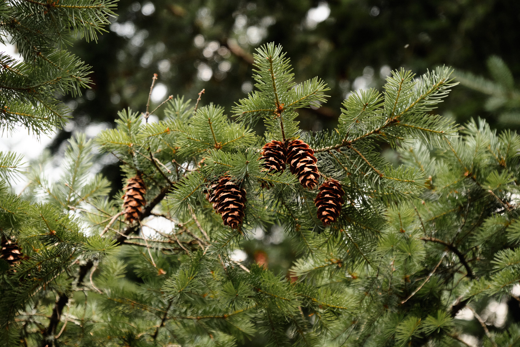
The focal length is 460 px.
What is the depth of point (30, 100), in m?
0.539
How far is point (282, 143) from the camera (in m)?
0.539
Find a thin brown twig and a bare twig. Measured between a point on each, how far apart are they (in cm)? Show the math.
Thin brown twig: pixel (426, 279), depth: about 62.2 cm
Bare twig: pixel (455, 251), depth: about 63.8 cm
Offset across the image: about 5.7 cm
Depth offset = 63.8 - 62.2 = 1.6 cm
Distance = sqrt(offset across the image^2 + depth offset^2) = sqrt(5.7^2 + 1.6^2) = 5.9 cm
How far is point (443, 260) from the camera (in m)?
0.666
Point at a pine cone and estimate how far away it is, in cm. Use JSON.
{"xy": [230, 202], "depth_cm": 50.2}
